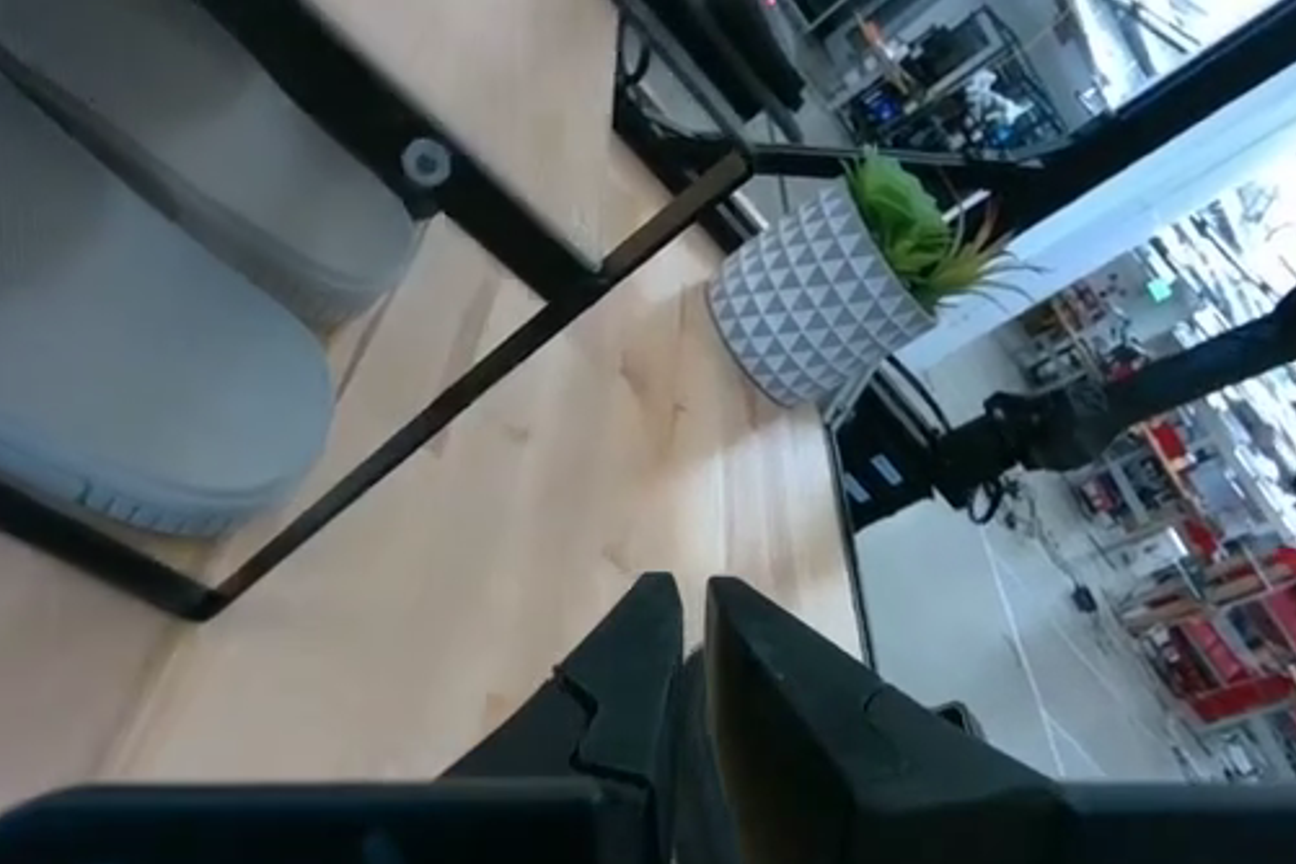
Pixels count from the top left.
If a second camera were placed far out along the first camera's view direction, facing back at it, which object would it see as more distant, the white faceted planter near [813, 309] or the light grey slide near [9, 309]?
the light grey slide
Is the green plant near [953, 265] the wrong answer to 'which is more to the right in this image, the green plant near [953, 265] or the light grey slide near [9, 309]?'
no
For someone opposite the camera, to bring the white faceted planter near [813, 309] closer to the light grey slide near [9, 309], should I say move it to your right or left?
right
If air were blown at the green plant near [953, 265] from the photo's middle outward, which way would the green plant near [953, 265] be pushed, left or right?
right
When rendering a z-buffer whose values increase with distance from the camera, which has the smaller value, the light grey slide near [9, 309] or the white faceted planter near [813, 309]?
the light grey slide
